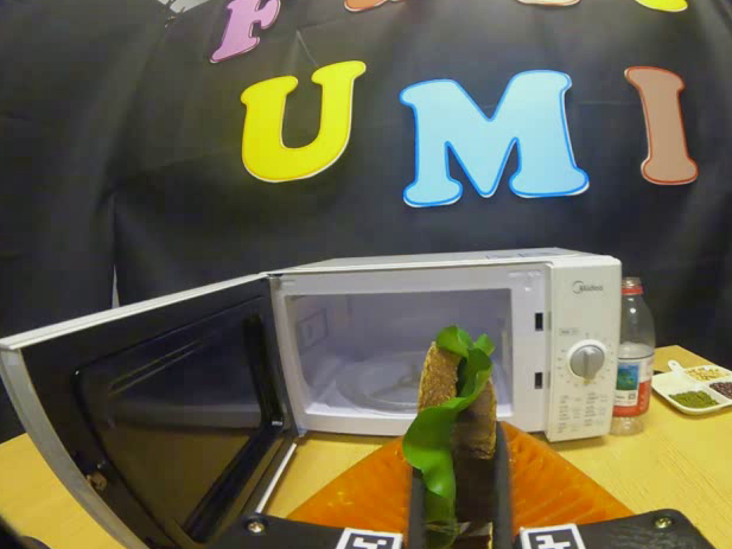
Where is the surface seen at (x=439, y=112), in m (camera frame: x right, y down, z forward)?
(0.126, -0.359, 0.678)

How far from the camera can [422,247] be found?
70.3 cm

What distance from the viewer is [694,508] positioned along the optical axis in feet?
0.588

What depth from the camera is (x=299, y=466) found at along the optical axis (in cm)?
40.8

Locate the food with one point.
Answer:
(456, 416)

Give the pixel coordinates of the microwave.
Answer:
(363, 337)

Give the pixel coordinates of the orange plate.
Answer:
(546, 486)

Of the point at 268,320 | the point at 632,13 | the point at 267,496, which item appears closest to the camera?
the point at 267,496

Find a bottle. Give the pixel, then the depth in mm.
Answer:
[635,362], 334 mm

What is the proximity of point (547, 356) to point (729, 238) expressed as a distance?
1.868ft

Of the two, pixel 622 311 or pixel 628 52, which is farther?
pixel 628 52

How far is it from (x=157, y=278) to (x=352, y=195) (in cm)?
57.4

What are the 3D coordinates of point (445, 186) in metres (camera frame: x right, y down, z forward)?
(0.140, -0.185, 0.681)

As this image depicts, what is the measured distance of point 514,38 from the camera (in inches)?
24.79

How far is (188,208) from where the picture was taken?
0.863 meters

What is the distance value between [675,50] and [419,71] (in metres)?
0.589

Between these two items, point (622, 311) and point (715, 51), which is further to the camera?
point (715, 51)

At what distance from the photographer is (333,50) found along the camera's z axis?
2.513 feet

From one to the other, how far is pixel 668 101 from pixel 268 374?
887mm

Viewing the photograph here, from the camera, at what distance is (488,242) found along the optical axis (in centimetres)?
66.4

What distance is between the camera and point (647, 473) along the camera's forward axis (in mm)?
256
